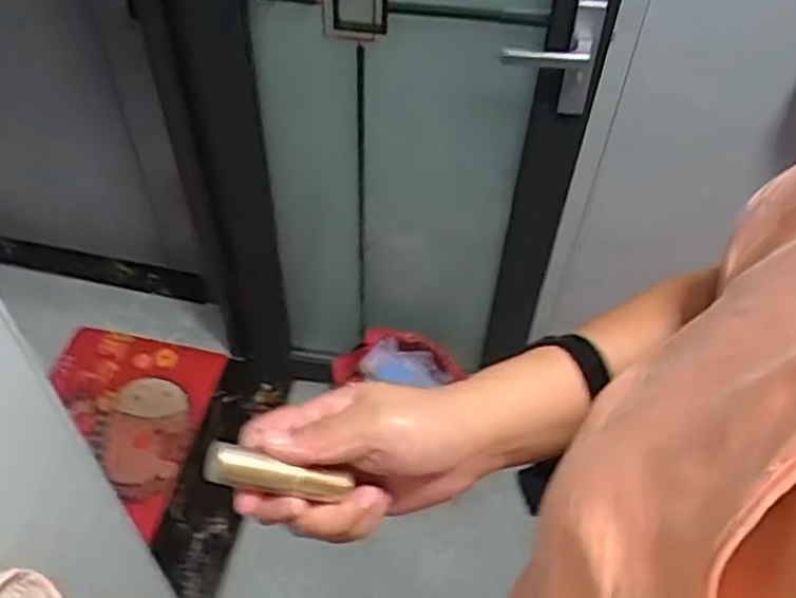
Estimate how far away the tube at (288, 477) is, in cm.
39.1
